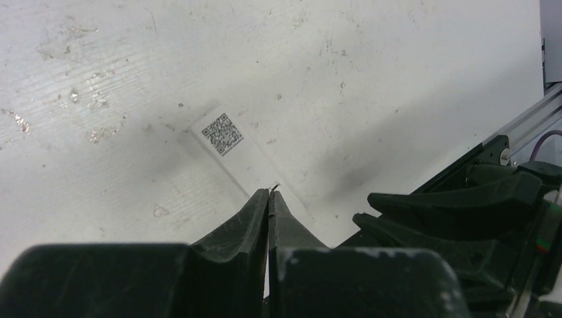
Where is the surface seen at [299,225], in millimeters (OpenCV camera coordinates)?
(7, 21, 96)

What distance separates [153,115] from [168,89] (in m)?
0.026

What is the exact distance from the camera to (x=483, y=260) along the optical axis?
0.477 ft

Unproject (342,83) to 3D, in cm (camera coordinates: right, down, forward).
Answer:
(6.9, -8.7, 31.4)

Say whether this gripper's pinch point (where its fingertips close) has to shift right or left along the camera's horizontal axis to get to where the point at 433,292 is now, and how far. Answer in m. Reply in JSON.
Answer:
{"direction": "right", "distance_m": 0.021}

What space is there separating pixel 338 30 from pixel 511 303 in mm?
269

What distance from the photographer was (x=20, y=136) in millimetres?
203

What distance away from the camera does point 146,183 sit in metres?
0.245

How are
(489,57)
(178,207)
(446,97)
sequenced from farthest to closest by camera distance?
(489,57)
(446,97)
(178,207)

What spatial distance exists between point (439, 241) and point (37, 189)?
287 millimetres

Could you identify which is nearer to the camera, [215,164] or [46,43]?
[46,43]

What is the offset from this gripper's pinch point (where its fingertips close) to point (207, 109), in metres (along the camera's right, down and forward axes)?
(-0.059, -0.064, 0.107)

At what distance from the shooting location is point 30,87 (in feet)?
0.658

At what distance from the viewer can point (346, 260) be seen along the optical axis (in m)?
0.033

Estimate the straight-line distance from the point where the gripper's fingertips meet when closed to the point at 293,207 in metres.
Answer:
0.163

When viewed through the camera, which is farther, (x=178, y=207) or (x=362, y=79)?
(x=362, y=79)

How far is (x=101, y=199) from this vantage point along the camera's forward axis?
0.760 feet

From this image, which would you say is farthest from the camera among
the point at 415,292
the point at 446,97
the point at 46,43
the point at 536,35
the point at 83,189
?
the point at 536,35

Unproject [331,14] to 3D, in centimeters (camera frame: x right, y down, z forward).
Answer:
(5.3, -15.3, 29.4)

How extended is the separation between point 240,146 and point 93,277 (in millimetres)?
224

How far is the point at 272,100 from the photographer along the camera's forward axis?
0.282 m

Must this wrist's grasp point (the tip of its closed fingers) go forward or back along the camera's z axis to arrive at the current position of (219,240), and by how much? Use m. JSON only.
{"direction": "back", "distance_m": 0.068}

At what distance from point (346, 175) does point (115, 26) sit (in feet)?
0.871

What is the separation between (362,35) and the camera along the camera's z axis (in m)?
0.316

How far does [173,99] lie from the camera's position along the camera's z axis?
0.243 meters

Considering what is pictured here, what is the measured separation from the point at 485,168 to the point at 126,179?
0.457 meters

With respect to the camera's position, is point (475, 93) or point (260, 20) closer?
point (260, 20)
